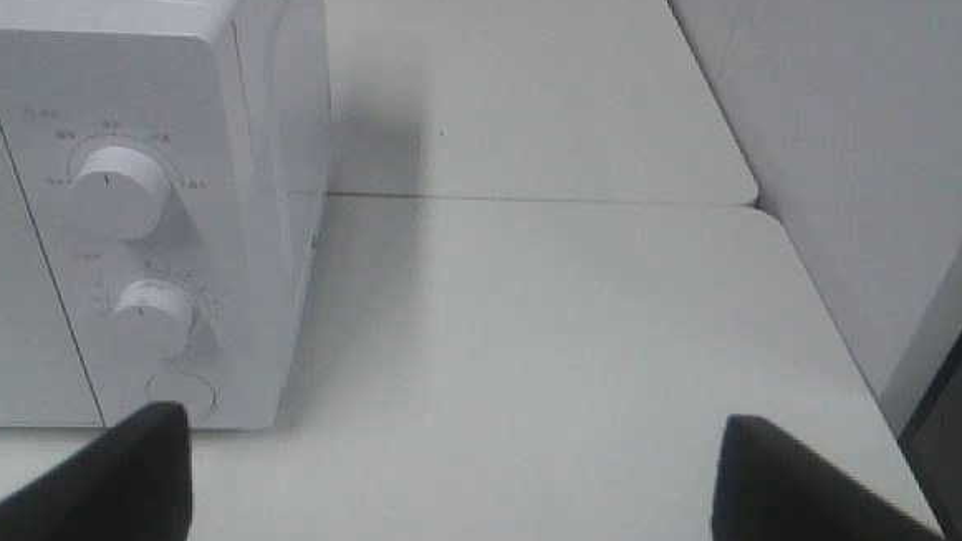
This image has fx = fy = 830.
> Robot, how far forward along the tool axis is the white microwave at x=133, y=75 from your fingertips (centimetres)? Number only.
23.4
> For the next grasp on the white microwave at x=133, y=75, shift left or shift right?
left
